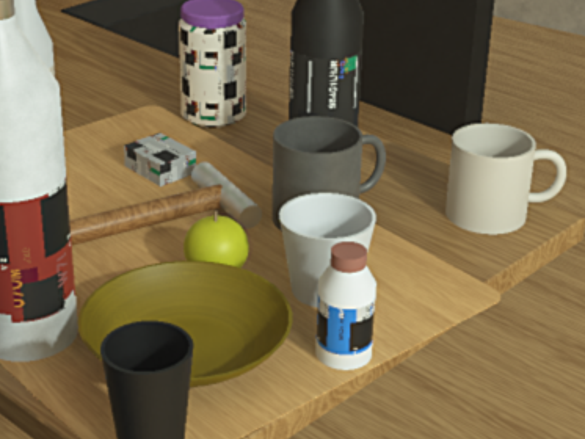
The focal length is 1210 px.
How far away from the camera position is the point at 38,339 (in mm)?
1023

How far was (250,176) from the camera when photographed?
1.34m

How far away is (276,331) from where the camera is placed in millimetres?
1038

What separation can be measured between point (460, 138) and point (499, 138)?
4.5 centimetres

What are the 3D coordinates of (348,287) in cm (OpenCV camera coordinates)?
(4.6, 5.6, 99.5)

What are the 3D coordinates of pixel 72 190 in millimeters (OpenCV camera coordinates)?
(-237, -31, 1302)

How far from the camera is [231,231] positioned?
44.40 inches

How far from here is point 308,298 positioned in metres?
1.11

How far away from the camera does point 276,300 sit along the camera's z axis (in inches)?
41.94

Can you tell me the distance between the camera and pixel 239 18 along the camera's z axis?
4.587 feet

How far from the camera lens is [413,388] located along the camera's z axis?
2416 millimetres

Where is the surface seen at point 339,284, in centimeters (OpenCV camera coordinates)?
(3.9, 5.4, 99.7)

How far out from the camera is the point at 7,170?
94.1cm
